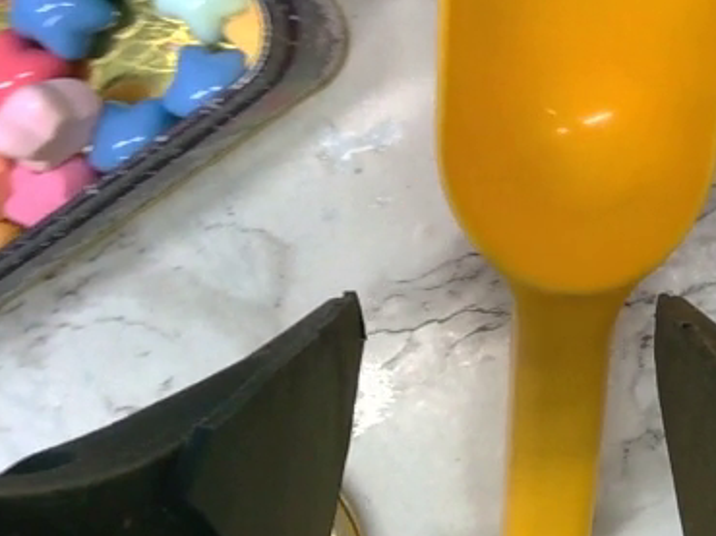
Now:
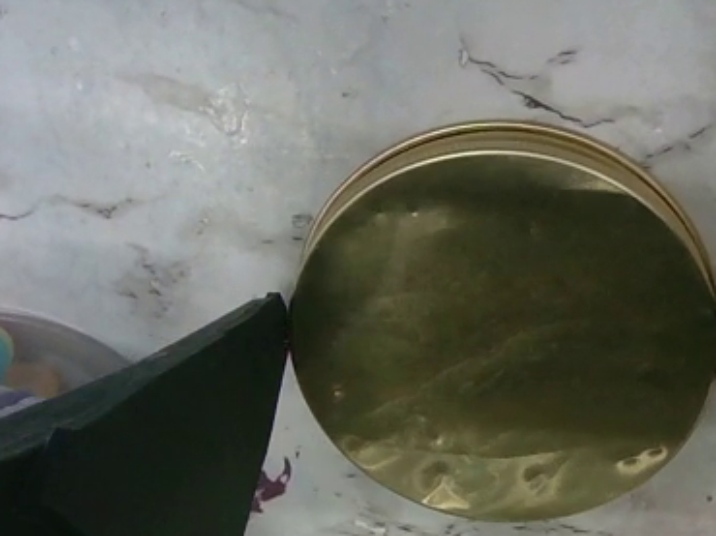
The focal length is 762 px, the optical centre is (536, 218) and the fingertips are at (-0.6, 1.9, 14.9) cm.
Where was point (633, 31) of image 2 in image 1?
[194, 355]
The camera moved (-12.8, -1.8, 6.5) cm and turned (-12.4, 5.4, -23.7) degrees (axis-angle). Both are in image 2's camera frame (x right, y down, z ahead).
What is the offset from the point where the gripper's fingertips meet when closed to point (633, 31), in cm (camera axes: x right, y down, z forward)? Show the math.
Match in image 1: (194, 355)
Lens distortion: small
Without the rotation = (194, 355) rotated by (12.4, -5.4, 23.7) degrees = (110, 24)
Parallax in x = 110 − 633 = -523 px
Pixels from centre = 110 − 536 = -426 px
Depth = (focal length × move right − pixels from centre × move ahead) ÷ parallax = (762 × (-12.8) − (-426) × 6.5) ÷ (-523) = (-9753.6 − (-2769)) ÷ (-523) = -6984.6 ÷ (-523) = 13.4 cm
Right of the camera = (x − centre x) × depth ÷ focal length = (633 − 536) × 13.4 ÷ 762 = 1.7 cm
Down from the camera = (y − centre y) × depth ÷ focal length = (31 − 218) × 13.4 ÷ 762 = -3.3 cm
From the fingertips = (right, down, depth) − fingertips = (1.7, -3.3, 13.4) − (-0.6, 1.9, 14.9) = (2.3, -5.2, -1.5) cm
If I closed now, would that point be between the fingertips? no
